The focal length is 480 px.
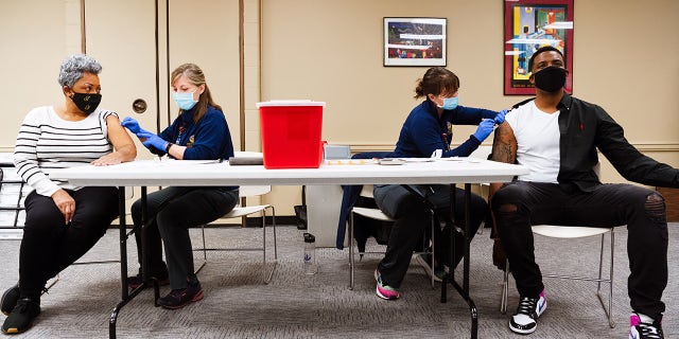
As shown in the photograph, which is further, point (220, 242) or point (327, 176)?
point (220, 242)

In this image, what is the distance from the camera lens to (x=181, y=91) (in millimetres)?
2223

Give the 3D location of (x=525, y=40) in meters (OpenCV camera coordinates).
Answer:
(1.59, -1.10, 4.14)

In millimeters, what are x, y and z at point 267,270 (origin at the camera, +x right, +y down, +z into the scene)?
(-415, 587, 2809)

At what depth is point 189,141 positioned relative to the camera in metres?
2.26

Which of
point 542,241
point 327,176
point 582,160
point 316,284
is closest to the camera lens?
point 327,176

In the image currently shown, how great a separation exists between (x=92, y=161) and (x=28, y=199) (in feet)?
0.98

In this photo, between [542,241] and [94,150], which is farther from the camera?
[542,241]

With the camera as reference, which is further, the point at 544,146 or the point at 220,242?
the point at 220,242

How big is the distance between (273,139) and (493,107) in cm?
304

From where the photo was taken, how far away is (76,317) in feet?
6.77

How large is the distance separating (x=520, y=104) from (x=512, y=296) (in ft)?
3.01

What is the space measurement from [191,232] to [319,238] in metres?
1.36

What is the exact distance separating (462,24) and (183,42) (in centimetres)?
234

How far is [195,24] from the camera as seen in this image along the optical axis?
3969 millimetres

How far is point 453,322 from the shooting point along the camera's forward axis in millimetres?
2004

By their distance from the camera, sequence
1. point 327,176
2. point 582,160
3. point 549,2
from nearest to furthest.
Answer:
point 327,176 → point 582,160 → point 549,2

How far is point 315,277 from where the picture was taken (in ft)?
8.77

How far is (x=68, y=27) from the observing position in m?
3.88

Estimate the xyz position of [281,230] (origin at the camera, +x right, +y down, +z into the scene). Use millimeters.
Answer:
(-479, 505, 4012)

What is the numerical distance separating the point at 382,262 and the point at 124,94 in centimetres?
277

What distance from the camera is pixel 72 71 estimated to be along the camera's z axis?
2129 millimetres

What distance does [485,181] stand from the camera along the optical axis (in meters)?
1.61
